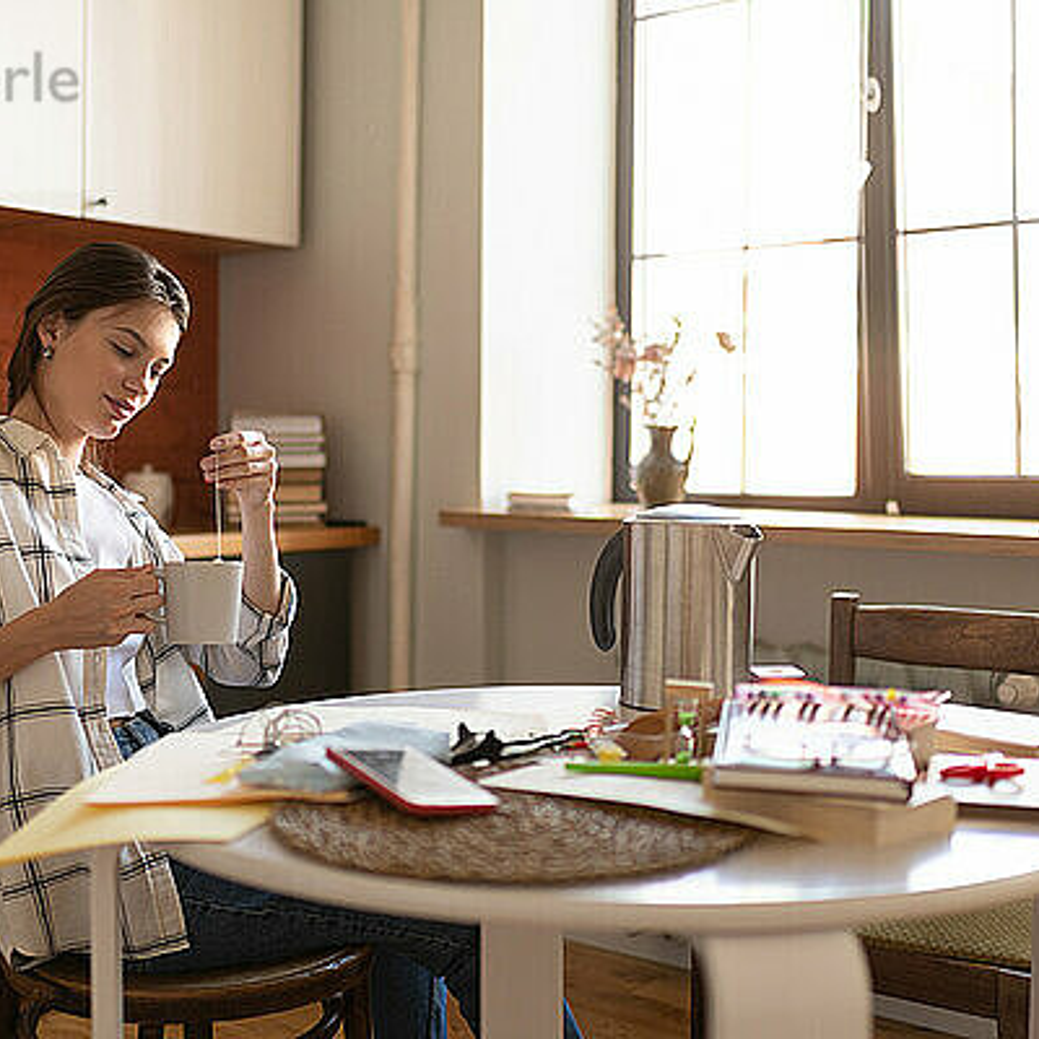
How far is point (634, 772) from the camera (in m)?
1.333
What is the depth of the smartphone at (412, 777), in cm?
125.2
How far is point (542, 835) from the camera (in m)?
1.145
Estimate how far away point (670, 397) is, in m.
3.121
